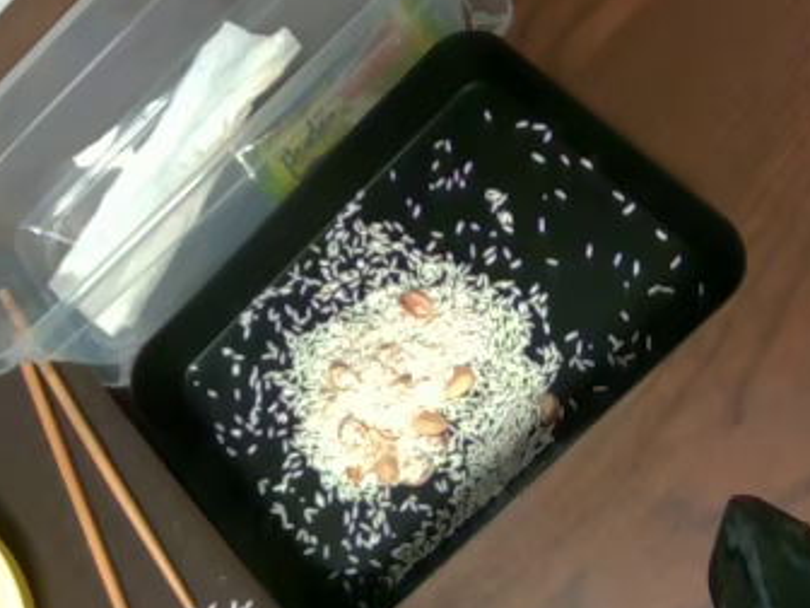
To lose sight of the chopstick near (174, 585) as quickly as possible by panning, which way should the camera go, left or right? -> right
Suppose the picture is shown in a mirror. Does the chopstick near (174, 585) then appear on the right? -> yes
